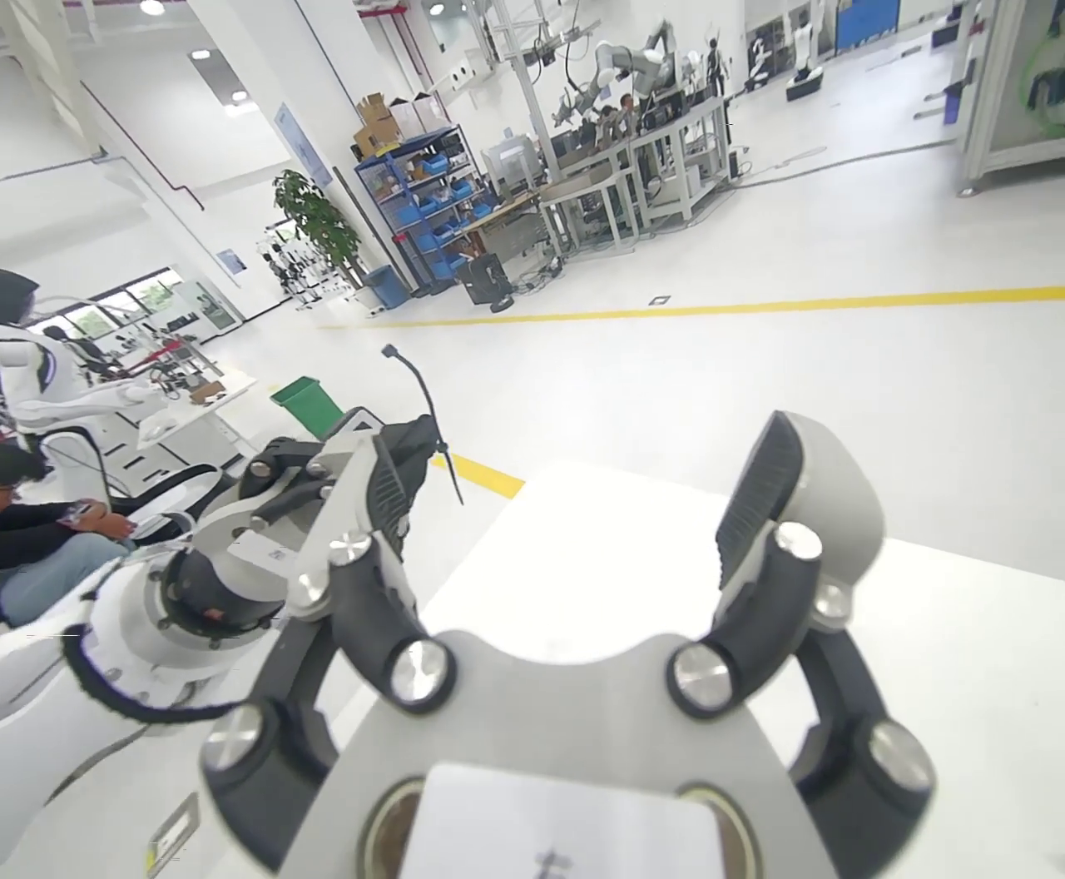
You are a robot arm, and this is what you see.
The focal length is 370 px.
Q1. Is the green bin near (304, 401) a place that the plant reaches by moving closer to the camera or farther from the camera?
A1. closer

Q2. Hey, can you tell me if the plant is narrower than 1000 millimeters? Answer yes or no.
A2. Yes.

Q3. relative to the plant, is the green bin near (304, 401) down or up in the photo
A3. down

